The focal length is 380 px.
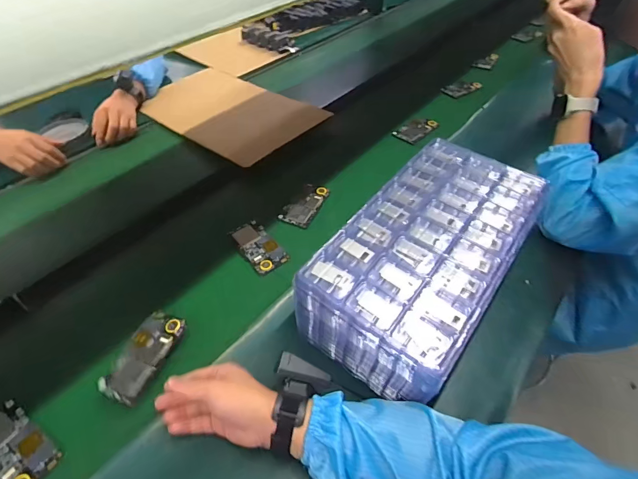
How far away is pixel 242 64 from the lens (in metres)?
1.277

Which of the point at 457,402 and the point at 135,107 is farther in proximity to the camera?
the point at 135,107

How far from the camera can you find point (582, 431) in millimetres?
1285

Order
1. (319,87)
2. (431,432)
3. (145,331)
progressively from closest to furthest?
(431,432) → (145,331) → (319,87)

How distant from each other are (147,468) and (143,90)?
3.039ft

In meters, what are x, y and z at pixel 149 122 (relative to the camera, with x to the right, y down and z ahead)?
(-0.436, -0.301, 0.969)

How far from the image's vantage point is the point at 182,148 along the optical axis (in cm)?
86.0

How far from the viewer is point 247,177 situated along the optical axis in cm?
88.7

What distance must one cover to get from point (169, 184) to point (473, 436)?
775mm

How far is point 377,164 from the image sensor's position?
0.774 metres

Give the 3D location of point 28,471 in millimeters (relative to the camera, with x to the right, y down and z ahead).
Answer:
(-346, 277, 448)

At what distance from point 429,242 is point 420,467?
0.867 ft

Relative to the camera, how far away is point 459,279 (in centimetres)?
47.5

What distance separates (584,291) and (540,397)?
67.7 centimetres

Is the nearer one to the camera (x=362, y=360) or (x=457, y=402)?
(x=362, y=360)

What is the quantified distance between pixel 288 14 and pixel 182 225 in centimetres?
109.5

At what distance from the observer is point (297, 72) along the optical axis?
4.709 ft

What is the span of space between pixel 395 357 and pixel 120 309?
468 mm

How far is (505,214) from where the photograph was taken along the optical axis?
0.556 m

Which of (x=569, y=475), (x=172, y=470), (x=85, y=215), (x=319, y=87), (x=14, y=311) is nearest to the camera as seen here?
(x=569, y=475)

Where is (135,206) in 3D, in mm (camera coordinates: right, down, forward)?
(-419, -75, 858)

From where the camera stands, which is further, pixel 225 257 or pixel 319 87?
pixel 319 87

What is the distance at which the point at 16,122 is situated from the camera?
92.2 cm
